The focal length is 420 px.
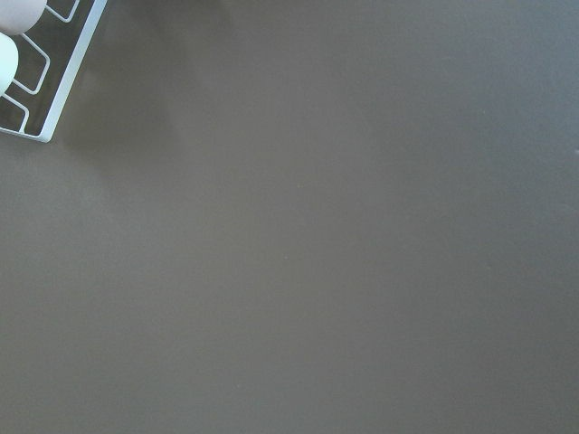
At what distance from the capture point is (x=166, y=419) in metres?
0.360

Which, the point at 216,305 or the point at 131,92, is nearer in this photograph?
the point at 216,305

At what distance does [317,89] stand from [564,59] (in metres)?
0.216

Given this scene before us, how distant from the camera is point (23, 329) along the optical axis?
1.308 ft

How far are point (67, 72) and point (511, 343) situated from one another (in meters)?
0.469

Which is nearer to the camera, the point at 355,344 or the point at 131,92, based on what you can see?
the point at 355,344

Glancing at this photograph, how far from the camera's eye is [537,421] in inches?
12.27

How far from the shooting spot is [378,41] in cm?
40.1

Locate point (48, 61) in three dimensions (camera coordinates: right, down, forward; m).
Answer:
(-0.230, -0.150, 0.400)

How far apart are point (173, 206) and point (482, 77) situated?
306 millimetres

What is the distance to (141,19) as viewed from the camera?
0.436 metres

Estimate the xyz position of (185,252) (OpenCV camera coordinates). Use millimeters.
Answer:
(-97, 31, 389)

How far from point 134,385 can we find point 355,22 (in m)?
0.396

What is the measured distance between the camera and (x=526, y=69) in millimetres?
370

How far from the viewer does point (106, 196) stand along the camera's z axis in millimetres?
409

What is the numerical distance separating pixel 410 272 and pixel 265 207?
0.455ft

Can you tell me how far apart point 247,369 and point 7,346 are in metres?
0.236

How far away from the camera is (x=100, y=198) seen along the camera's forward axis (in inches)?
16.11

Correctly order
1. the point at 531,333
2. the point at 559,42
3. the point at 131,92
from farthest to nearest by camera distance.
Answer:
1. the point at 131,92
2. the point at 559,42
3. the point at 531,333

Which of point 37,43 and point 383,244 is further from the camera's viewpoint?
point 37,43

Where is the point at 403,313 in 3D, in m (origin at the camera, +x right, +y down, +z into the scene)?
(0.093, 0.077, 0.345)

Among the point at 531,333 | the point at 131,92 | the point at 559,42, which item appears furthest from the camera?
the point at 131,92

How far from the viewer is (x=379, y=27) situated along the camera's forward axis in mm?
403
